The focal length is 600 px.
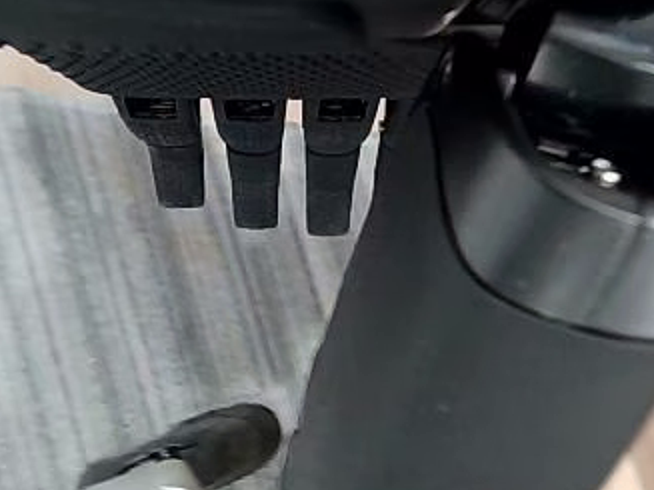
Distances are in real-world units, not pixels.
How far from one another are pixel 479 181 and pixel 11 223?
1.829 ft

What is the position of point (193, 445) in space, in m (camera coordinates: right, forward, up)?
(-0.112, 0.514, -0.165)

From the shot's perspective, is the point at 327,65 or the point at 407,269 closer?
the point at 407,269

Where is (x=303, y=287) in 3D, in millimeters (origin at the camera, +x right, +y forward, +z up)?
(-24, 603, -41)

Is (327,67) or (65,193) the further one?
(65,193)

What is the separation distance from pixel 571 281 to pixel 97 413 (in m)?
0.548

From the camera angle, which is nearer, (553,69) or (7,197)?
(553,69)

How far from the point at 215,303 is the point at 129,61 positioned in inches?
19.67

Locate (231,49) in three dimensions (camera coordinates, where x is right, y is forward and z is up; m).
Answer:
(-0.011, 0.067, 0.022)

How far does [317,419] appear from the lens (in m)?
0.076

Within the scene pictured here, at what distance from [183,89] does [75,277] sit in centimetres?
48.8

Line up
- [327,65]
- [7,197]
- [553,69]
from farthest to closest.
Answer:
[7,197]
[327,65]
[553,69]

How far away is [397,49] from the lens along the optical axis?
78 millimetres

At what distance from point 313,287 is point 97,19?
21.80 inches

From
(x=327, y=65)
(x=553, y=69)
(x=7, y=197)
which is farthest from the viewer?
(x=7, y=197)

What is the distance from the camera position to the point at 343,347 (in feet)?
0.228

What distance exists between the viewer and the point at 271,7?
0.054 meters

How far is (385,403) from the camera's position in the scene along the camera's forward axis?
6.5 centimetres

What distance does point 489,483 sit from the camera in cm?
6.5

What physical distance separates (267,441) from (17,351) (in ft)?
0.759

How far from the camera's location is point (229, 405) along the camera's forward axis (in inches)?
22.43

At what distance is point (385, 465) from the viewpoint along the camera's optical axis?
6.8 cm

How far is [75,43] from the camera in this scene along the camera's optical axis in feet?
0.200
